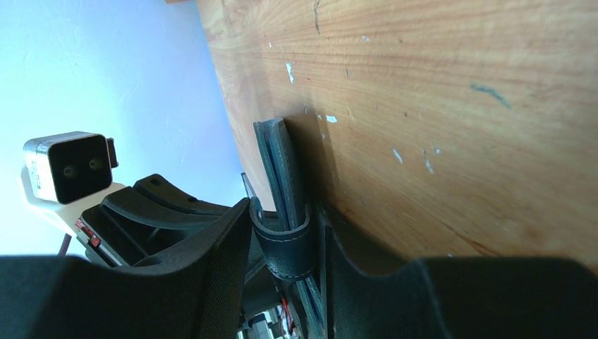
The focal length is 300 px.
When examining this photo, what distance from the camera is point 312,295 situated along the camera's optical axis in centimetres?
14.3

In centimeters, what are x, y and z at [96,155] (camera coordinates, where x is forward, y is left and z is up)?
(21.7, 14.4, 0.9)

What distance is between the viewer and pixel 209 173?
67.9cm

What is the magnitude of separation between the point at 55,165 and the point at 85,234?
0.048 metres

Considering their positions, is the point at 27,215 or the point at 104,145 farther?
the point at 27,215

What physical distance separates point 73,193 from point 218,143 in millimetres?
462

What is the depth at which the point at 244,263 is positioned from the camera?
12.6 cm

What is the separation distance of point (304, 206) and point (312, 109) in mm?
43

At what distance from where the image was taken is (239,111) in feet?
1.266

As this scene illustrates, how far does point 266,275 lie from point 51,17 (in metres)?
0.549

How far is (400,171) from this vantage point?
0.075 metres

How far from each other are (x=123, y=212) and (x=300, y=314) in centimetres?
23.2

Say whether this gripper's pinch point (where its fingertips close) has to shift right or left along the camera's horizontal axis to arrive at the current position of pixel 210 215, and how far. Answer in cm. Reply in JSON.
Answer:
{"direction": "left", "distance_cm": 5.0}

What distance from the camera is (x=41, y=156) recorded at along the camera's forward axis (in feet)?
0.616

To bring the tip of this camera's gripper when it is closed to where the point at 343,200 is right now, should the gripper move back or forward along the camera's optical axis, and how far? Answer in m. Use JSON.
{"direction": "back", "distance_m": 0.029}

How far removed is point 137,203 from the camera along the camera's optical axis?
197 millimetres

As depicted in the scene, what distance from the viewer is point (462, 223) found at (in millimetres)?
60

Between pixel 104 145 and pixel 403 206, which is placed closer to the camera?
pixel 403 206

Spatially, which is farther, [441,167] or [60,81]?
[60,81]

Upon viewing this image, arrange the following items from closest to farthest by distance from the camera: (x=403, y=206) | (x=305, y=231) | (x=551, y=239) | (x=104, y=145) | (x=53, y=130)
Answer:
(x=551, y=239), (x=403, y=206), (x=305, y=231), (x=104, y=145), (x=53, y=130)

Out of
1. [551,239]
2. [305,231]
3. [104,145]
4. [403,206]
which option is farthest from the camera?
[104,145]

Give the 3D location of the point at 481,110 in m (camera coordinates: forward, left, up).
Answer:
(0.048, -0.030, 0.009)

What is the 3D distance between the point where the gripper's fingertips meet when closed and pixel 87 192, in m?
0.154

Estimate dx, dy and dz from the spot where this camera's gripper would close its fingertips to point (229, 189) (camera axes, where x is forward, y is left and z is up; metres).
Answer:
(0.559, 0.149, -0.031)

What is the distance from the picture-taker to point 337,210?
13.0cm

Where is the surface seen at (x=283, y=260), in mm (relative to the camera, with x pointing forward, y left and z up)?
(129, 5, -39)
